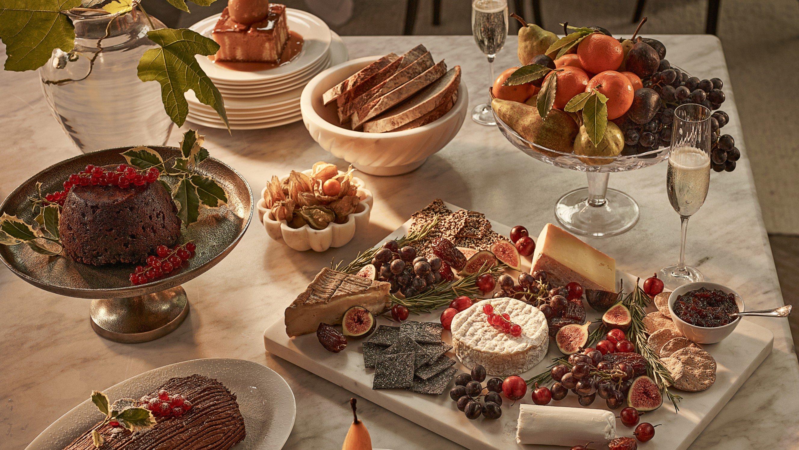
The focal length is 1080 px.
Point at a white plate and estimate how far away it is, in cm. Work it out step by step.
Pixel: (300, 62)
Edges: (200, 62), (330, 38)
Span in pixels = √((330 - 200)² + (62 - 38)²) = 132 px
Physical span ≈ 20.2 cm
Distance from the camera = focal length × physical span / span in pixels = 1080 × 20.2 / 132 = 165.3 cm
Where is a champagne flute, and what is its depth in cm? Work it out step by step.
Pixel: (687, 179)
Edges: (677, 286), (692, 103)
Span in pixels = √((692 - 677)² + (286 - 103)²) = 184 px
Physical span ≈ 20.5 cm
Distance from the camera = focal length × physical span / span in pixels = 1080 × 20.5 / 184 = 120.3 cm
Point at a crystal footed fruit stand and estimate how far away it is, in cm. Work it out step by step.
Pixel: (596, 196)
Edges: (494, 114), (637, 214)
Span in pixels = √((637 - 494)² + (214 - 114)²) = 174 px
Physical span ≈ 22.8 cm
Distance from the camera = focal length × physical span / span in pixels = 1080 × 22.8 / 174 = 141.5 cm
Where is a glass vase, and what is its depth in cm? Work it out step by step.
Pixel: (106, 82)
Edges: (94, 10), (116, 145)
Span in pixels = √((116 - 94)² + (145 - 10)²) = 137 px
Physical span ≈ 16.7 cm
Distance from the camera = focal length × physical span / span in pixels = 1080 × 16.7 / 137 = 131.6 cm
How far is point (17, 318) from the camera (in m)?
1.315
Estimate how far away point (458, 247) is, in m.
1.350
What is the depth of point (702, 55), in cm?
175.0
